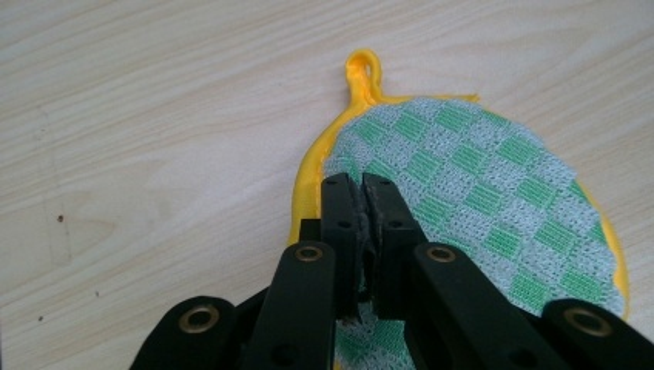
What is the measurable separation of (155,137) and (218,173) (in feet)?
0.133

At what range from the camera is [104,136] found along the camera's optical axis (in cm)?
17.1

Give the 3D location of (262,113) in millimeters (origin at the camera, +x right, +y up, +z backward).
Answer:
(-32, 35, -165)

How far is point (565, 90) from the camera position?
15.1 cm

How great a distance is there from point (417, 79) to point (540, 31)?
65mm

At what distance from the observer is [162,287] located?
0.146 meters

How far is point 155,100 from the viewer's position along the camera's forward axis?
174 millimetres

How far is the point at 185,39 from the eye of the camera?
0.183 metres

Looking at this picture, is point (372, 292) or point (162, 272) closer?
point (372, 292)

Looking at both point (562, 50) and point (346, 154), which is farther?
point (562, 50)

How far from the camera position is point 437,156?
0.127 meters

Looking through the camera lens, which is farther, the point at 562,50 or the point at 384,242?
the point at 562,50

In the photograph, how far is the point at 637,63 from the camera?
15.1 cm

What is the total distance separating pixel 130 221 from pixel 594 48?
0.762ft

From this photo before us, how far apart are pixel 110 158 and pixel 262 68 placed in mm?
89

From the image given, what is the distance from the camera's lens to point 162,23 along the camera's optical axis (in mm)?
188

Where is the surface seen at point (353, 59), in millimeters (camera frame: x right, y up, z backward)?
(13, 59, -158)

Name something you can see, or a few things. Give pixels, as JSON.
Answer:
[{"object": "pot holder", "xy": [480, 191]}]
